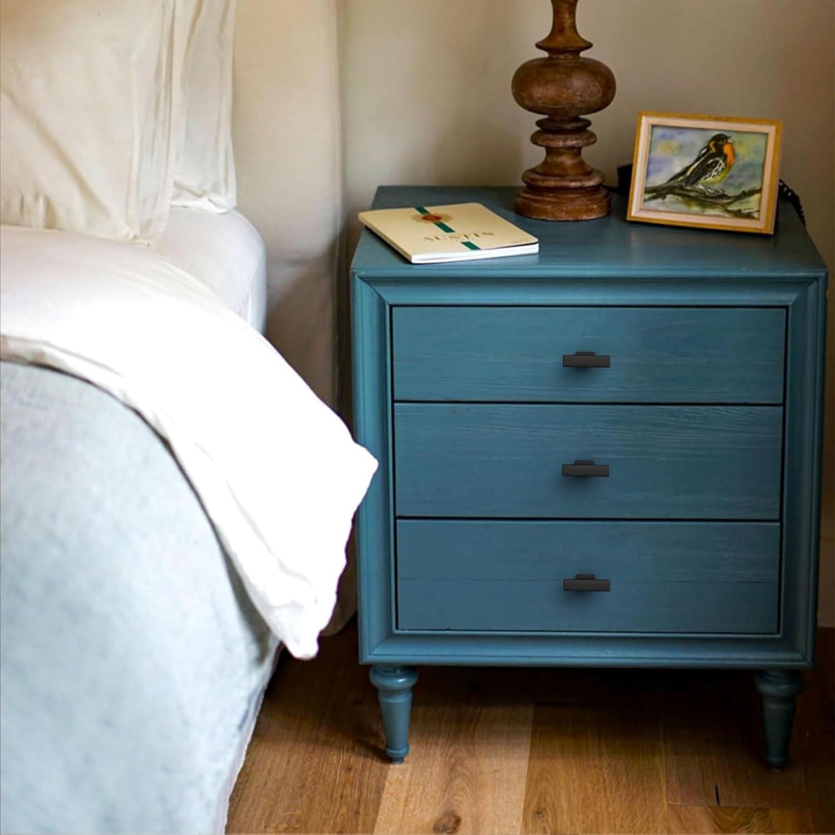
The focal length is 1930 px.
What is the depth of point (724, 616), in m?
2.128
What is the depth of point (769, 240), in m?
2.102
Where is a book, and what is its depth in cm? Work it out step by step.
Position in the image: (449, 233)
Opposite edges: (360, 220), (538, 241)
Apparent size = sqrt((538 - 360)^2 + (241 - 220)^2) = 179 px
True size ≈ 19.5 cm
Distance = focal length * true size / apparent size = 1930 * 19.5 / 179 = 210.3 cm
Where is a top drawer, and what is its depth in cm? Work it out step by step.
Position in the image: (603, 330)
Opposite edges: (396, 354), (780, 354)
Apparent size = 780 - 396 = 384 px
True size ≈ 40.7 cm
Distance = focal length * true size / apparent size = 1930 * 40.7 / 384 = 204.6 cm
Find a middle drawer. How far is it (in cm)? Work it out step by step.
Position in the image: (604, 437)
Opposite edges: (397, 460), (778, 463)
Apparent size = sqrt((778 - 397)^2 + (463 - 460)^2) = 381 px
True size ≈ 41.1 cm
Distance = focal length * true size / apparent size = 1930 * 41.1 / 381 = 208.2 cm
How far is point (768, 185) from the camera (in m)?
2.120
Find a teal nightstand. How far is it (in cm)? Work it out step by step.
Position in the image: (589, 454)
Opposite edges: (360, 521), (819, 387)
Apparent size = sqrt((819 - 360)^2 + (521 - 387)^2) = 478 px
True size ≈ 51.7 cm
Distance = focal length * true size / apparent size = 1930 * 51.7 / 478 = 208.7 cm
